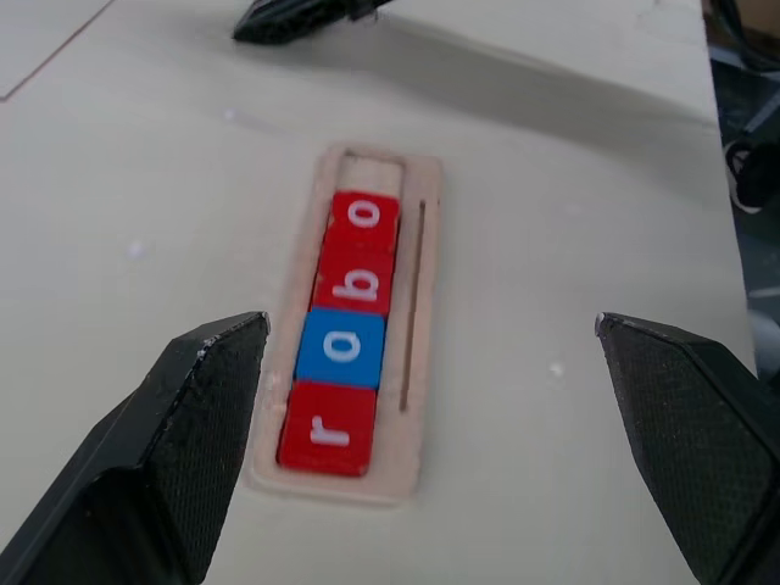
breadth of the blue block (centimetres): 2.9
the blue block distance from lens (centimetres): 17.9
